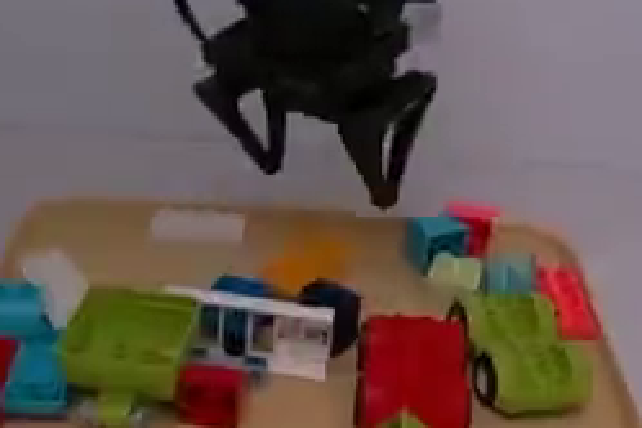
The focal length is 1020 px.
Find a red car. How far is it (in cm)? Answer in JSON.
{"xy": [413, 357], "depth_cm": 56.1}
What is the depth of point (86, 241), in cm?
67.9
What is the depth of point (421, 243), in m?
0.67
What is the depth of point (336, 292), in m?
0.59
